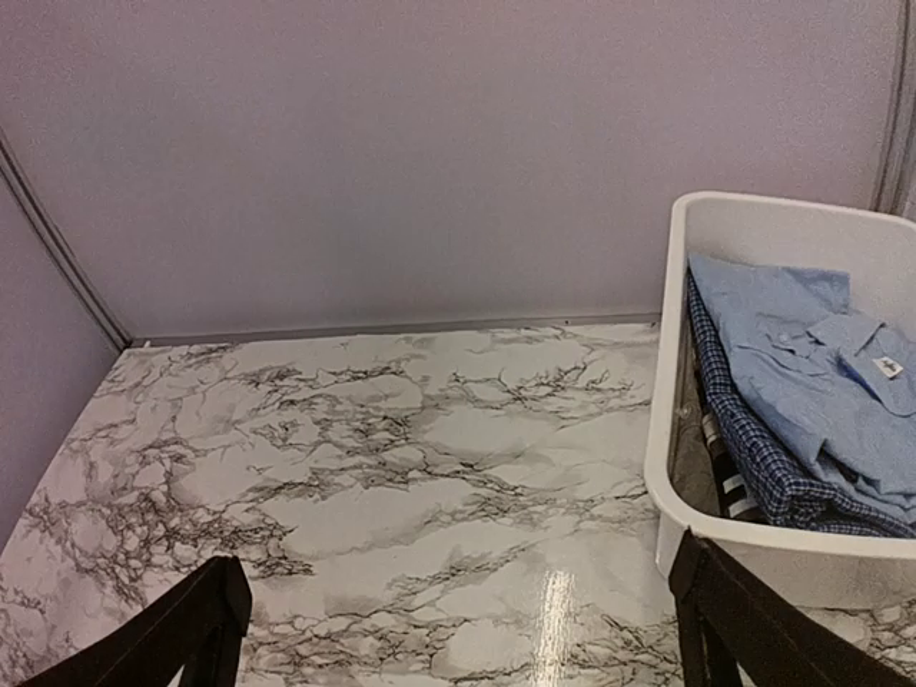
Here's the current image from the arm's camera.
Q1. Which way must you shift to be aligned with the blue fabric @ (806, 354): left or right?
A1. right

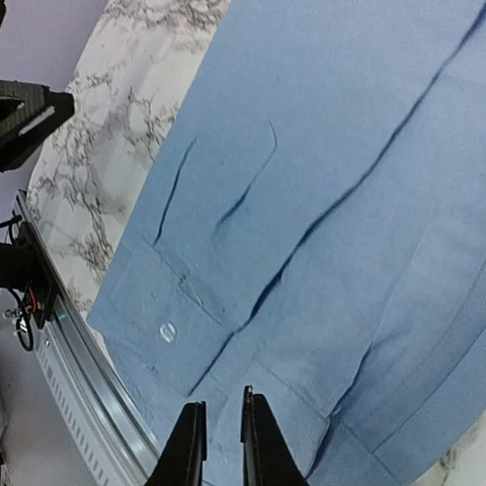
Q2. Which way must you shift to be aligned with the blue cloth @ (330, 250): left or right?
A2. right

